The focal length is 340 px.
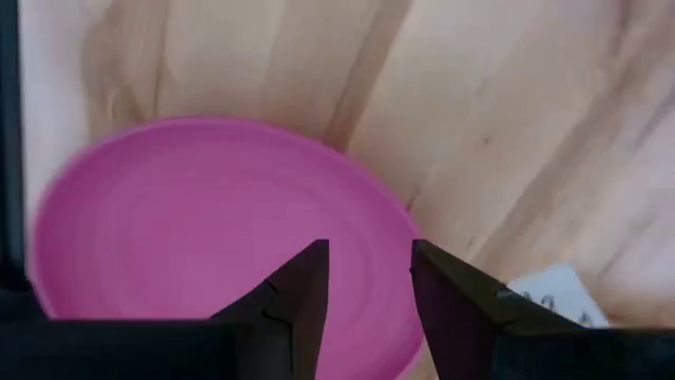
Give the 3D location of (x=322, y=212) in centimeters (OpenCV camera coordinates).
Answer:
(-0.9, 1.0, 16.8)

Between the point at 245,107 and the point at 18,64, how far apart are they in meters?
0.095

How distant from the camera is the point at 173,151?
15.1cm

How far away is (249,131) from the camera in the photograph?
14.3 centimetres

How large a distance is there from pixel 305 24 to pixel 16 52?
120mm

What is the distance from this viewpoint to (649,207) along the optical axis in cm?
16.7

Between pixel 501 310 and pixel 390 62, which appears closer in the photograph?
pixel 501 310

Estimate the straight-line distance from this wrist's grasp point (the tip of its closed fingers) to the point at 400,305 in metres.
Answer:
0.088

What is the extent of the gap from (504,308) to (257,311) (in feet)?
0.149

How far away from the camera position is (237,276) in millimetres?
189

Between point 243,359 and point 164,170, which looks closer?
point 243,359

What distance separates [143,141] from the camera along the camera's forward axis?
0.144 m

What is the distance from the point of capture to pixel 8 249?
0.187 metres

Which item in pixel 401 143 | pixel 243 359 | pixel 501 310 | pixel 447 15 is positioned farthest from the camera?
pixel 401 143

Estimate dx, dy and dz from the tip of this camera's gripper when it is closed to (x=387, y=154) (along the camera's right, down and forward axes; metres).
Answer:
(0.011, -0.036, 0.048)

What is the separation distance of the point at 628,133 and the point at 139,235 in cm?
23.8

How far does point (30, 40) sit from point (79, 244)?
9.2cm

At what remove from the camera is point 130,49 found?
13.8 centimetres

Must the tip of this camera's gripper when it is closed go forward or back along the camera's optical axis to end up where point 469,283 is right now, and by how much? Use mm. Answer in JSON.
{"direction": "back", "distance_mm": 35}

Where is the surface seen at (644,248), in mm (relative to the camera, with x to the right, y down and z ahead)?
(161, 30, 178)

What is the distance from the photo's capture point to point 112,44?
0.137 meters

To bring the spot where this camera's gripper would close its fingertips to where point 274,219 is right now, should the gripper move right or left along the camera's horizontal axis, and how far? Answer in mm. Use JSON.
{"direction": "left", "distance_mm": 44}

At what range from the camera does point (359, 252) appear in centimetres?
17.7

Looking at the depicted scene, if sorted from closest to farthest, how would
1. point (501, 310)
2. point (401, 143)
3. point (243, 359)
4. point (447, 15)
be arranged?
point (243, 359), point (501, 310), point (447, 15), point (401, 143)

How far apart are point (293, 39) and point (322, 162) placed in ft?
0.167

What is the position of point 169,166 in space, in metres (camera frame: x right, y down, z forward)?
(-0.079, -0.012, 0.156)
